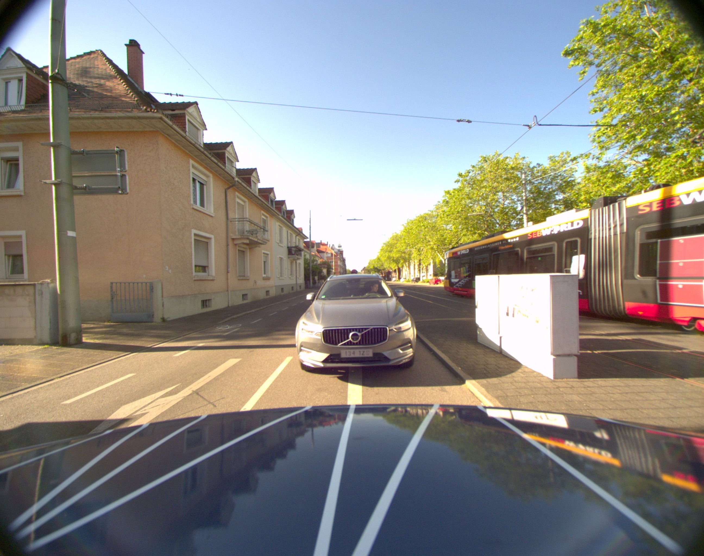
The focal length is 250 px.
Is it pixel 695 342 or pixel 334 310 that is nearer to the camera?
pixel 334 310

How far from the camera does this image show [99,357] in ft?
18.7

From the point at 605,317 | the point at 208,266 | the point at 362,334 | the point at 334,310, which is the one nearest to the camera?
the point at 362,334

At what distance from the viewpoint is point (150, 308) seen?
8939mm

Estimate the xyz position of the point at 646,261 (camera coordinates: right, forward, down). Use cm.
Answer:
(692, 584, -46)

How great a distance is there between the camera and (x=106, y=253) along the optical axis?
30.3 ft

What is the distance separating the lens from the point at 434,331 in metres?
7.01

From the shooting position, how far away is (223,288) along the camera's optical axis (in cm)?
1358

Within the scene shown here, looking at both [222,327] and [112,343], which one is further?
[222,327]

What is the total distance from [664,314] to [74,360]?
1295 centimetres

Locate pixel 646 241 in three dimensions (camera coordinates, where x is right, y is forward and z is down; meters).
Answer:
(6.89, 5.82, -0.92)

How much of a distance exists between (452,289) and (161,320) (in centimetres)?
1594

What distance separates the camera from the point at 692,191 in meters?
5.02

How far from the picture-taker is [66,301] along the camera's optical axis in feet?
19.2

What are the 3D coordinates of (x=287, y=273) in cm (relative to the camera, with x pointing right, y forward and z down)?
(-696, 2603, -77)

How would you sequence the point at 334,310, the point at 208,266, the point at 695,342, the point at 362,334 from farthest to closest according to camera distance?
the point at 208,266 → the point at 695,342 → the point at 334,310 → the point at 362,334

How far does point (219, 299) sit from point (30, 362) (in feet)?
26.1

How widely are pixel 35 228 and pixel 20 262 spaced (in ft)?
5.97

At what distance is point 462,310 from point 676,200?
6743 millimetres

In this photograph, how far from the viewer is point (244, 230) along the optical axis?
16643 millimetres

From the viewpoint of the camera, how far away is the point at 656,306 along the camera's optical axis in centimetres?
555

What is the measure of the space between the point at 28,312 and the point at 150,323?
3248 millimetres

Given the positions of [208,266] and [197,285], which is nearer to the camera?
[197,285]
